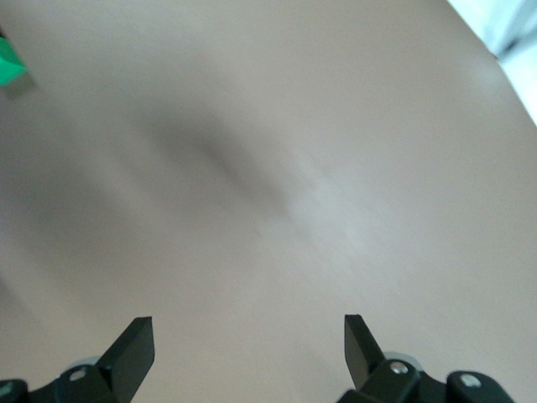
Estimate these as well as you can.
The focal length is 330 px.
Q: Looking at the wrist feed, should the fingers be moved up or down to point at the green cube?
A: Up
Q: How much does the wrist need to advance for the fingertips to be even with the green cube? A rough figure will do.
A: 0.20 metres
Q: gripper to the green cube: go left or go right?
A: Left
